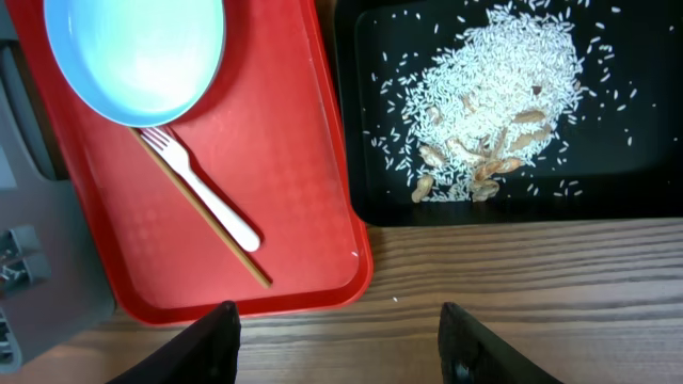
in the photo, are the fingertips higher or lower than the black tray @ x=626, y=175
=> lower
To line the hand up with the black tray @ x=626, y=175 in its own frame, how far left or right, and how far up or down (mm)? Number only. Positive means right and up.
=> (225, -29)
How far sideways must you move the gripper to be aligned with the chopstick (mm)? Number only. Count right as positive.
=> -124
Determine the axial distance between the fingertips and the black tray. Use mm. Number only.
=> 179
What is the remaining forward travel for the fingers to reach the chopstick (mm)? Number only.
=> 231
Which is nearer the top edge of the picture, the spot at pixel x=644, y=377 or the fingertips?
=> the fingertips
